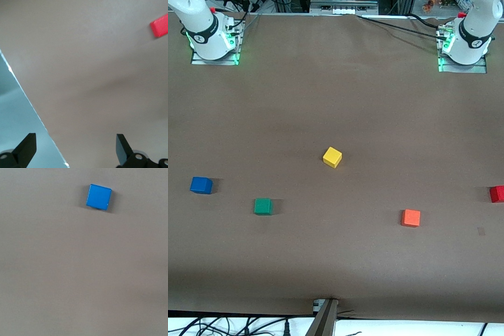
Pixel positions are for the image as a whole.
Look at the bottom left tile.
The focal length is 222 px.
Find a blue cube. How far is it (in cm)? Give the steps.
Position in the image: (99, 197)
Opposite edges: (87, 194), (110, 200)
Size in the image = √((110 - 87)² + (200 - 194)²) = 24 px
Actual size ≈ 5.3 cm
Depth = focal length × actual size / size in the image = 222 × 5.3 / 24 = 49.0 cm
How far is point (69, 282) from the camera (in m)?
0.64
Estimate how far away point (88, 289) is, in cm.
64.5
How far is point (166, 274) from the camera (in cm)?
61.8
